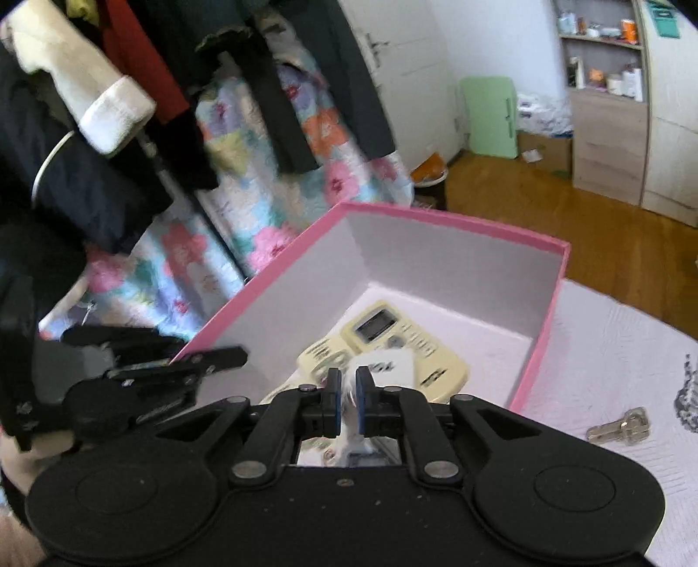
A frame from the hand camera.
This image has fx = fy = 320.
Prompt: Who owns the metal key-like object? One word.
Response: Unknown

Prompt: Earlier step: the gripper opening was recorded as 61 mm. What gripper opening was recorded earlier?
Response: 61 mm

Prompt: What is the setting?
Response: A room with a wooden floor

Prompt: Say the depth of the surface at (x=501, y=176). Use cm. Answer in a sentence.
Response: Relative to the camera, the surface at (x=501, y=176) sits at a depth of 176.8 cm.

Prompt: Please identify which of the box at (x=453, y=220) and the surface at (x=183, y=281) is nearest the camera. Answer in a sentence.
Response: Measured from the camera, the closer of the box at (x=453, y=220) and the surface at (x=183, y=281) is the box at (x=453, y=220).

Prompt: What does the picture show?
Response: A black gripper is in front of an open pink-edged white box holding cream-coloured devices, with hanging clothes and a room behind it.

